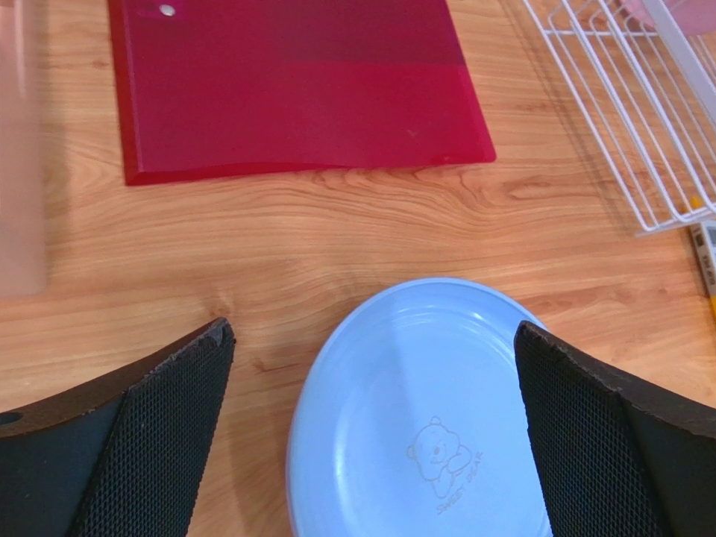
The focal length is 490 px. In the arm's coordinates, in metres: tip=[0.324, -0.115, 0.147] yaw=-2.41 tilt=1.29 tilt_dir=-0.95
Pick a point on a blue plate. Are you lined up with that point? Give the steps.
Blue plate: at (412, 457)
Where the gripper would land if lowered straight down: (301, 382)
Offset right in the picture ≈ 0.070 m
Offset up in the picture ≈ -0.031 m
Picture right, in the arm's axes = (cos(yaw), sin(yaw)) = (cos(-2.41), sin(-2.41)) = (-0.744, -0.668)
Picture up, in the arm's axes = (-sin(yaw), cos(yaw)) = (0.668, -0.744)
Move = offset right · picture right + offset up · picture up = 0.070 · (-0.744, -0.668) + (-0.031) · (0.668, -0.744) = (-0.073, -0.024) m
Target = tip + move = (0.324, -0.115) + (-0.073, -0.024) = (0.251, -0.139) m
Length of the move = √((-0.073)² + (-0.024)²) = 0.077 m
Lined up (within 0.02 m)? 0.077 ≥ 0.02, so no
